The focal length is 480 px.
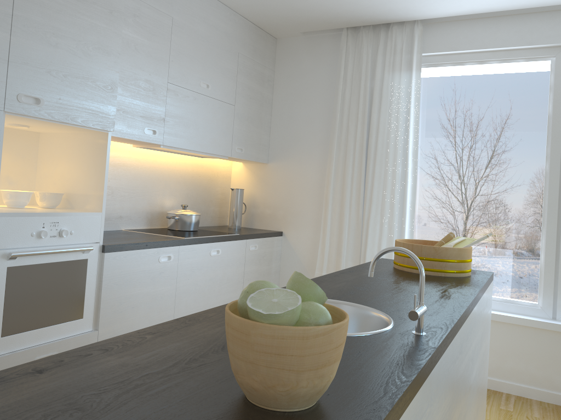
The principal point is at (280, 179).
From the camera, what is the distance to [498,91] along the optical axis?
3628mm

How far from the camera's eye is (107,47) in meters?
2.50

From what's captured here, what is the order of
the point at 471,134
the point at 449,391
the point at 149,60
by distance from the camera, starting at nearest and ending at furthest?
the point at 449,391
the point at 149,60
the point at 471,134

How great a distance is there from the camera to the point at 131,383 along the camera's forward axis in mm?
810

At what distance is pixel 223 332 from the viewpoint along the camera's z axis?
1.14m

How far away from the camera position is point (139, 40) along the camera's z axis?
9.71 ft

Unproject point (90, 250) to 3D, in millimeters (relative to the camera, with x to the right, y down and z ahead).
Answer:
(-961, 358, 2448)

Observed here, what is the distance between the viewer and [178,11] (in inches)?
128

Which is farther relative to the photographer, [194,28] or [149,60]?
[194,28]

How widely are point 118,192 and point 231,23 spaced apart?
158 cm

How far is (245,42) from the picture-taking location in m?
3.99

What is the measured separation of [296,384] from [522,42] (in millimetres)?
3504

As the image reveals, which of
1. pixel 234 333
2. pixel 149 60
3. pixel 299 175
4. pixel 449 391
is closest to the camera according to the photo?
pixel 234 333

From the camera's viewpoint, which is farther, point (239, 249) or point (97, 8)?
point (239, 249)

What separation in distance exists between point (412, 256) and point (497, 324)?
2.64m

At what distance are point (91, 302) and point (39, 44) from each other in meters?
1.29

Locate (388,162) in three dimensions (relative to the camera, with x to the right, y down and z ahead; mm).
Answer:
(843, -131, 3796)

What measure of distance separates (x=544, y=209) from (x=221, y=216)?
104 inches

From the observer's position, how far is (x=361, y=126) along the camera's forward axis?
3953mm

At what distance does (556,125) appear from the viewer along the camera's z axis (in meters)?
3.41

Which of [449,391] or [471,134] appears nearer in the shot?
[449,391]

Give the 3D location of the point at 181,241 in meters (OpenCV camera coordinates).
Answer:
(-0.63, 0.40, 3.09)

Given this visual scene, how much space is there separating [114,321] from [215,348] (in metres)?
1.83
